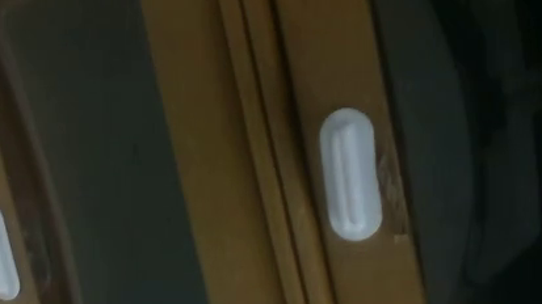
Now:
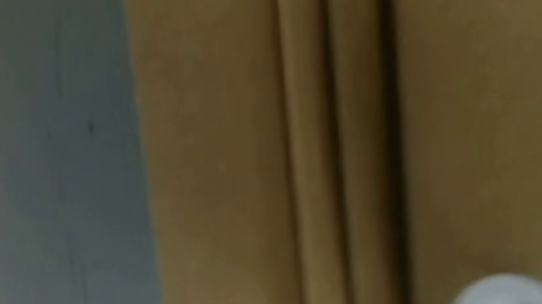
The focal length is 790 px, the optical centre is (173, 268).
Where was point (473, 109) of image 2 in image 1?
[314, 32]
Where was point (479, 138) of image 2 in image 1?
[320, 45]
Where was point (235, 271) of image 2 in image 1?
[215, 141]
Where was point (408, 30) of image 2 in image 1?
[280, 0]
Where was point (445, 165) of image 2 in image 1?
[307, 62]
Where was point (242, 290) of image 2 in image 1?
[220, 151]
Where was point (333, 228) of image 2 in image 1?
[261, 106]
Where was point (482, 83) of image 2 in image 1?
[316, 19]
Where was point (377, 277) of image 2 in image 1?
[285, 127]
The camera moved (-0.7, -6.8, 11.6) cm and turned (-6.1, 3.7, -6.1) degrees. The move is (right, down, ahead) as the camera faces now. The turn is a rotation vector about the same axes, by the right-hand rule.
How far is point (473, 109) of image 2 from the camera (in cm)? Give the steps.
In image 1: (314, 32)
Lens distortion: small
Corrected for the turn = (314, 32) rotated by (6.1, -3.7, 6.1) degrees = (296, -45)
Disparity in x = 296 - 473 = -177 px
Pixels from centre = 296 - 173 = 123 px
Depth = (focal length * move right - pixels from centre * move ahead) / disparity = (790 * (-0.7) - 123 * 11.6) / (-177) = (-553 - 1426.8) / (-177) = -1979.8 / (-177) = 11.2 cm
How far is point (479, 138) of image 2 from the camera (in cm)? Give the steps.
In image 1: (320, 45)
Lens distortion: small
Corrected for the turn = (320, 45) rotated by (6.1, -3.7, 6.1) degrees = (300, -31)
Disparity in x = 300 - 479 = -179 px
Pixels from centre = 300 - 173 = 127 px
Depth = (focal length * move right - pixels from centre * move ahead) / disparity = (790 * (-0.7) - 127 * 11.6) / (-179) = (-553 - 1473.2) / (-179) = -2026.2 / (-179) = 11.3 cm
